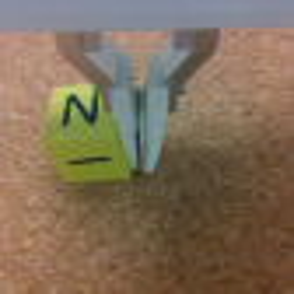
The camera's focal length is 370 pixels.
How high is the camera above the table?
15.3 cm.
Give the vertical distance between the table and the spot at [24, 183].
0.0 cm.
